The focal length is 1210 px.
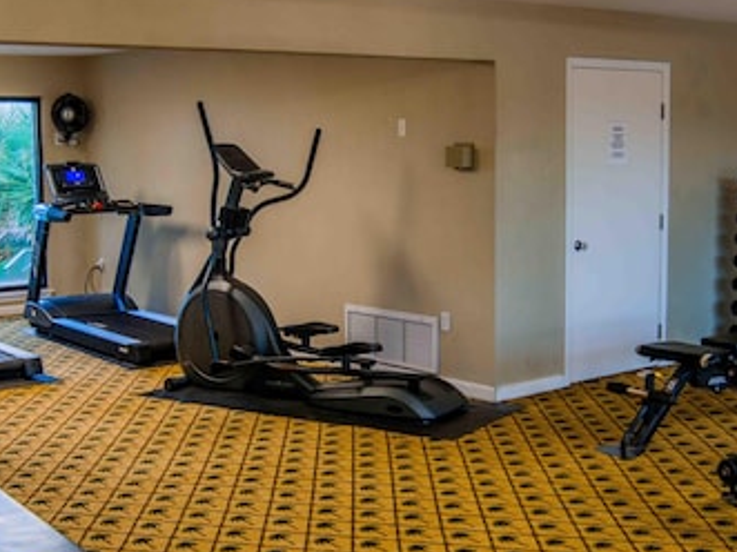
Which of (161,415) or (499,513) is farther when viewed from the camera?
(161,415)

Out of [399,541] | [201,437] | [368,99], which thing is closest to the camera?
[399,541]

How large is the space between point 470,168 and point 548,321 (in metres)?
1.08

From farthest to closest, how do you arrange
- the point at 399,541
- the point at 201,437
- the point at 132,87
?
the point at 132,87, the point at 201,437, the point at 399,541

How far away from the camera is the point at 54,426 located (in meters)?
6.69

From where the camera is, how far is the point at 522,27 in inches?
276

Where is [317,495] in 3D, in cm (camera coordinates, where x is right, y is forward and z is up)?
(-23, 530, -97)

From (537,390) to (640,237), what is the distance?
1.36 m

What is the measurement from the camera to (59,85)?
11.0 metres

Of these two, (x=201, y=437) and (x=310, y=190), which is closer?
(x=201, y=437)

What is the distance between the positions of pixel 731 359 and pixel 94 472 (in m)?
2.97

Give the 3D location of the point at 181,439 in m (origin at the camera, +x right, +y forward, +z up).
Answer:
(-0.98, 6.35, -0.86)

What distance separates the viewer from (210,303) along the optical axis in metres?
7.37

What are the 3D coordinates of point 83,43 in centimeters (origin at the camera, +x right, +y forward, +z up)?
(-124, 531, 101)

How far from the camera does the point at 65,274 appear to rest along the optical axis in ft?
36.7

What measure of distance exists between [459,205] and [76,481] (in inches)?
110

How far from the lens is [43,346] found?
368 inches

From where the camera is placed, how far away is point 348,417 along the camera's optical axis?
670 centimetres

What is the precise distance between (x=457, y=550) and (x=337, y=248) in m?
3.77

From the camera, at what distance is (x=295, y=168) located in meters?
8.28

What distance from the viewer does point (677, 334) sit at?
27.1 feet

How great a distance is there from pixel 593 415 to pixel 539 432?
0.52 meters

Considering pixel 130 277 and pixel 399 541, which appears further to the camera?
pixel 130 277
